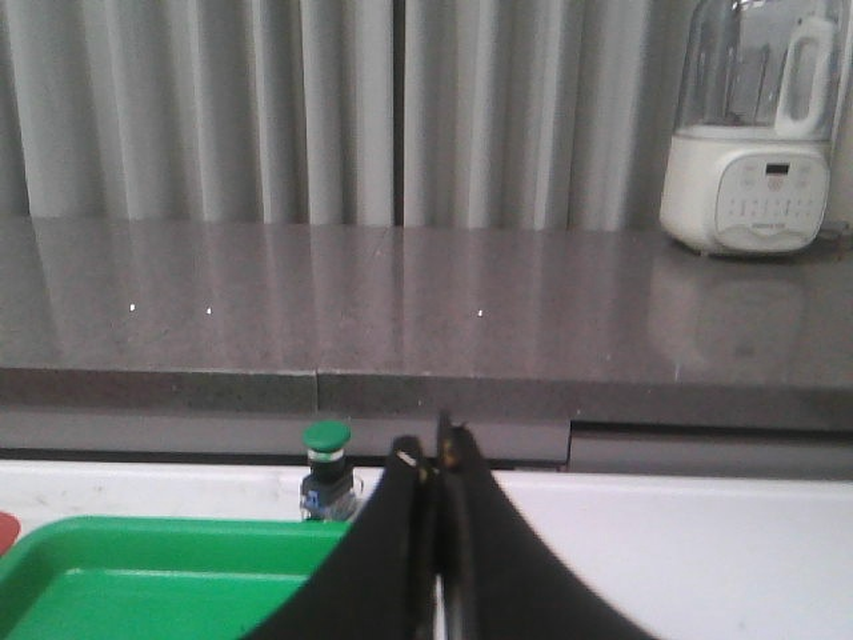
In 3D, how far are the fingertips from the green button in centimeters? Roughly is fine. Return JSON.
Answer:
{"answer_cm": 40}
